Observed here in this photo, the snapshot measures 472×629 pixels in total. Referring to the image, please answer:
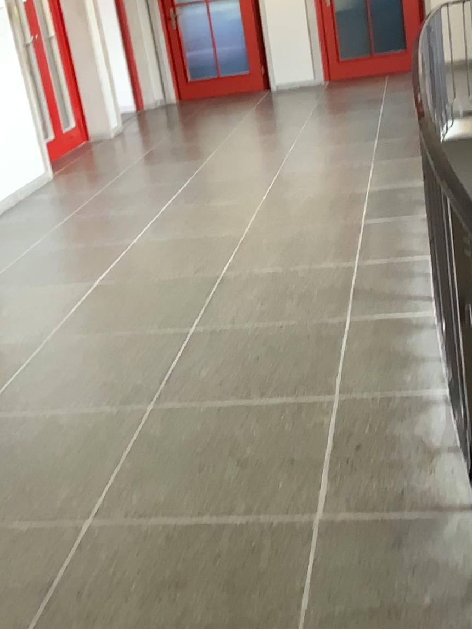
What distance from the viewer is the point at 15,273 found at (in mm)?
5005

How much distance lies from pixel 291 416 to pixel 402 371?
19.2 inches

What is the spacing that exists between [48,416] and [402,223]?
91.8 inches

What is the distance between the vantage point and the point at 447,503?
2481 millimetres

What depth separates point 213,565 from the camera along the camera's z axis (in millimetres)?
2404

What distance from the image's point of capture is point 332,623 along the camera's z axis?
2.15 meters

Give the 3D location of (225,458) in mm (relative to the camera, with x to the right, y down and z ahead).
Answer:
(-33, 460, 2877)

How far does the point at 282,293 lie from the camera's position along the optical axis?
4.12m

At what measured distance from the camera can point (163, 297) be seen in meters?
4.28

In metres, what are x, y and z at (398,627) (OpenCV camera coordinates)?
(0.38, 0.72, 2.10)

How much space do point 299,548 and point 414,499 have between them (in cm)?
37

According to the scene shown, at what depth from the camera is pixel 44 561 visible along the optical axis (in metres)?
2.53

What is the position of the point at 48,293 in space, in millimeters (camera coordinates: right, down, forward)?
(-977, -111, 4610)

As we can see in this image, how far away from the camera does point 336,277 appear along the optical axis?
422 cm

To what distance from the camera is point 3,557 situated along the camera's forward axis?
2.57 m
